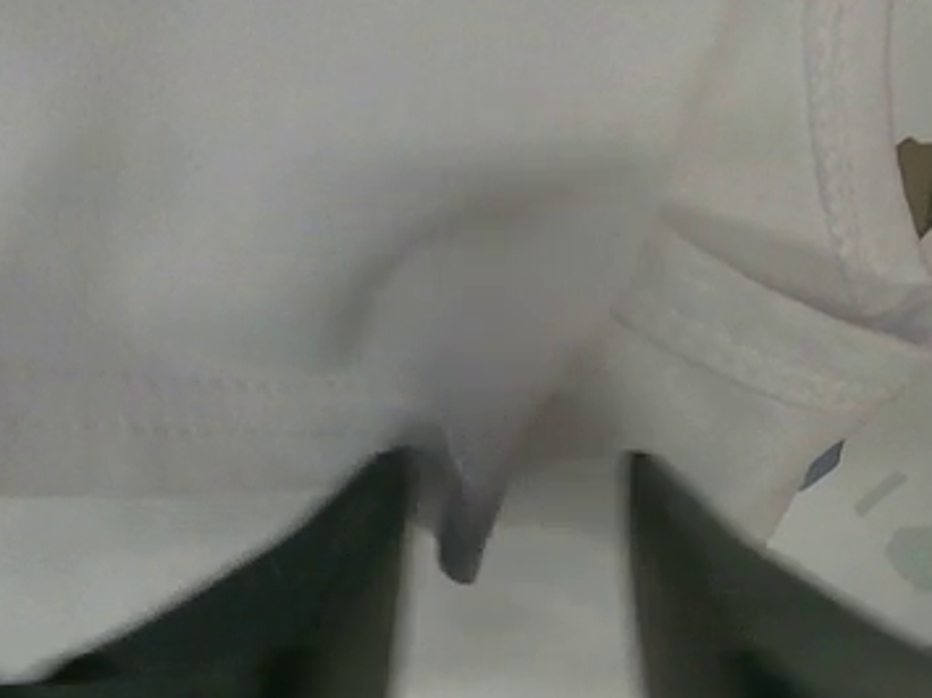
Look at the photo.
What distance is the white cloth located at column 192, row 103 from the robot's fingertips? 6.7 cm.
